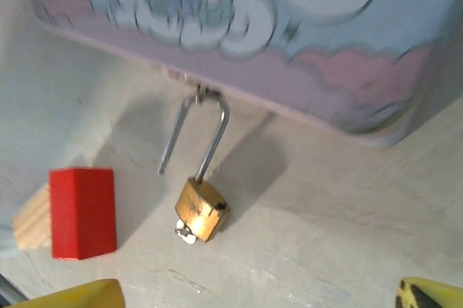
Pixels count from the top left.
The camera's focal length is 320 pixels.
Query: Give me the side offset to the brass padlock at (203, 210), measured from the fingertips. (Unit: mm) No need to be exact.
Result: 29 mm to the left
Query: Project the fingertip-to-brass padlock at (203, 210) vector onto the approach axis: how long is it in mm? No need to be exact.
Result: About 79 mm
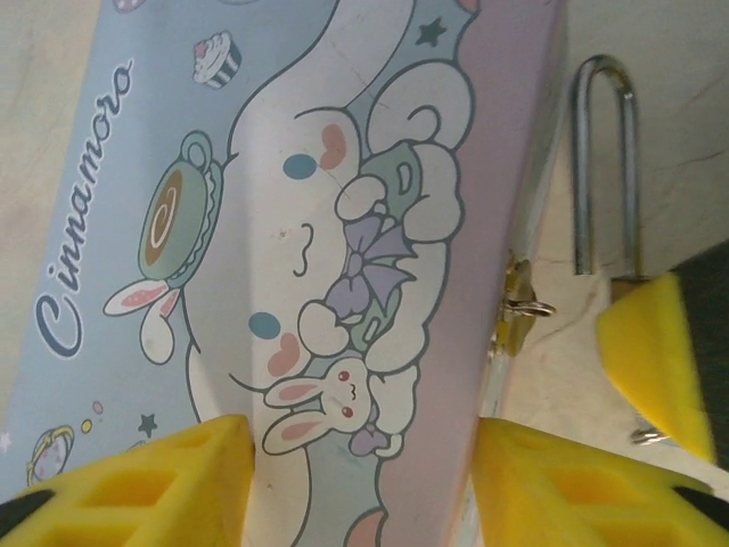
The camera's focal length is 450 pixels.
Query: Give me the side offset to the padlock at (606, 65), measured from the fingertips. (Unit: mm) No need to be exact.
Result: 76 mm to the right
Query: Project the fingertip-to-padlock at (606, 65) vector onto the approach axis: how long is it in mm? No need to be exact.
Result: About 83 mm
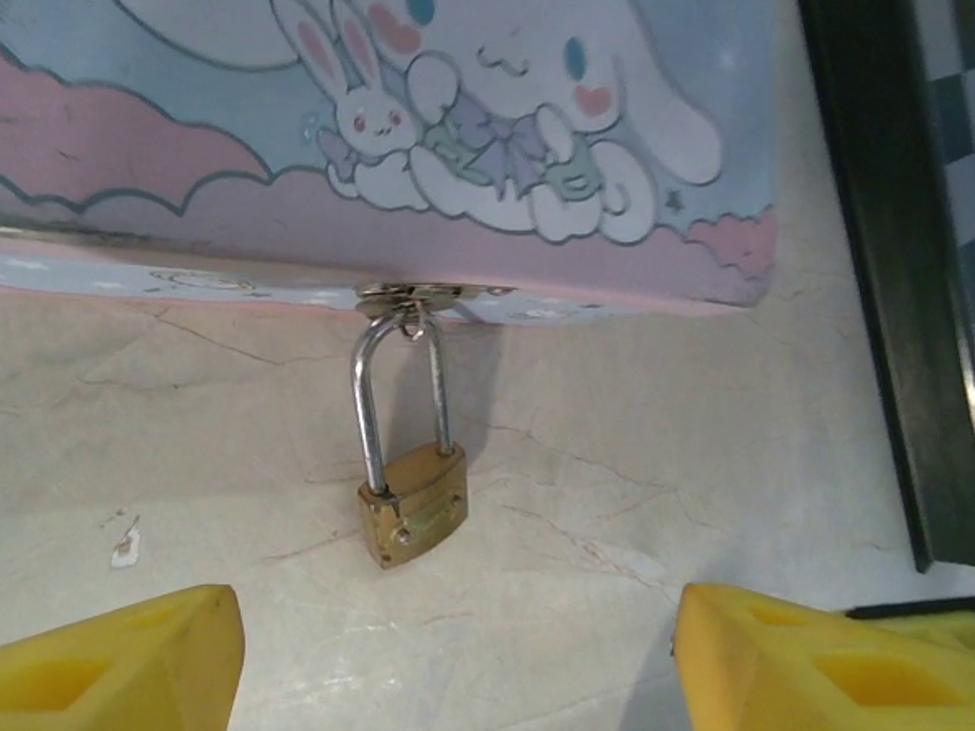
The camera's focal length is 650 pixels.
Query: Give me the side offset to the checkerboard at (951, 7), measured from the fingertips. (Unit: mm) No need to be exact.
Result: 243 mm to the right
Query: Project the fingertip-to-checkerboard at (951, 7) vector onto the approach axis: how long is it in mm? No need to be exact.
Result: About 292 mm
